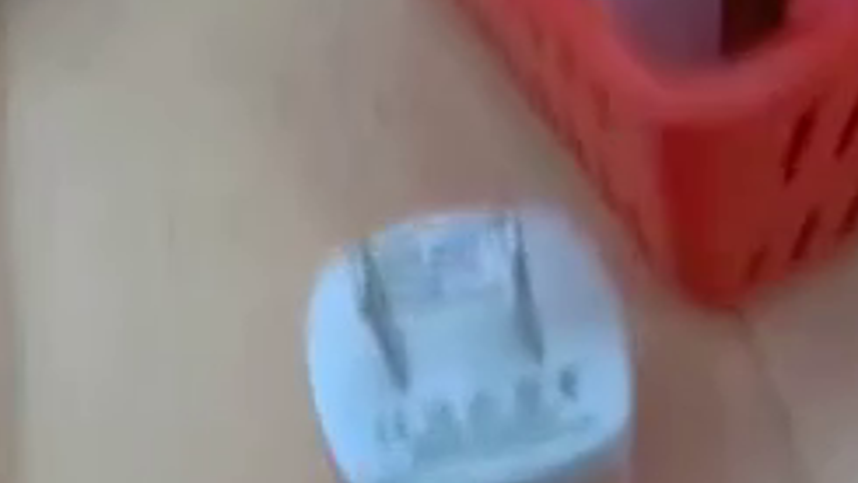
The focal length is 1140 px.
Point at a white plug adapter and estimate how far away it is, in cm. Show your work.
Location: (471, 393)
Edge pixels: (325, 434), (635, 382)
Size in pixels = √((635 - 325)² + (434 - 382)²) = 314 px
Physical size ≈ 2.9 cm
Distance = focal length · physical size / size in pixels = 1140 · 2.9 / 314 = 10.5 cm
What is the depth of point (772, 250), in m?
0.138
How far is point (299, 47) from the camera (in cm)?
17.5
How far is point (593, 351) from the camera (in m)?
0.107
